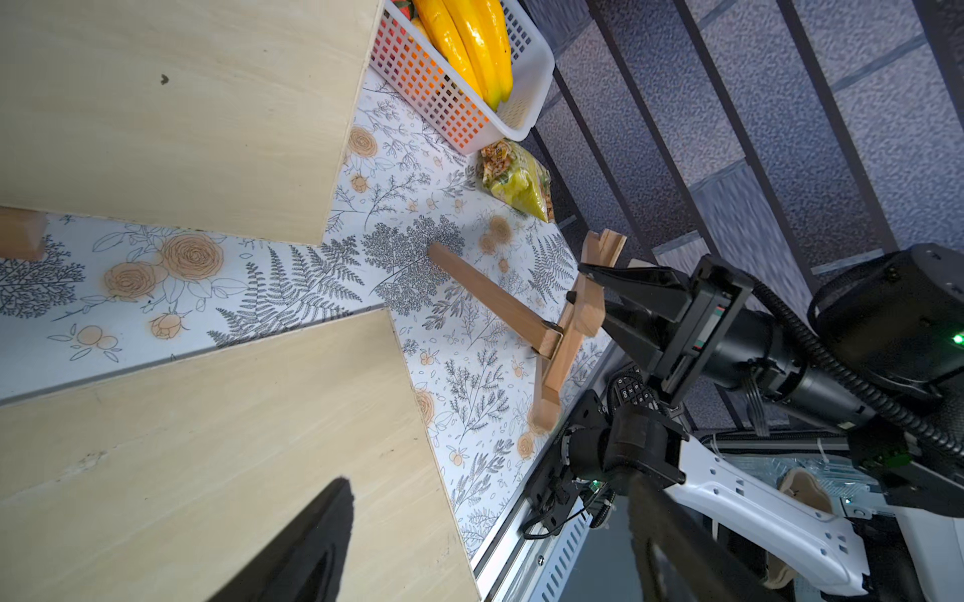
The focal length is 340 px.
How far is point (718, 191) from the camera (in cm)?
51.7
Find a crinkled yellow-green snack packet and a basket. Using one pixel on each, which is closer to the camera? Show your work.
Crinkled yellow-green snack packet: at (517, 180), depth ≈ 50.3 cm
Basket: at (419, 73), depth ≈ 41.7 cm
Depths: 41.7 < 50.3
Closer: basket
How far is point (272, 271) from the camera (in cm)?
31.8
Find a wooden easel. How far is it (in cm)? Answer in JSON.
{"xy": [554, 339], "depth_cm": 25.5}
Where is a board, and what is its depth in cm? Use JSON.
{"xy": [162, 467], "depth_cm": 23.6}
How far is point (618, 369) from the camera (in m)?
0.599
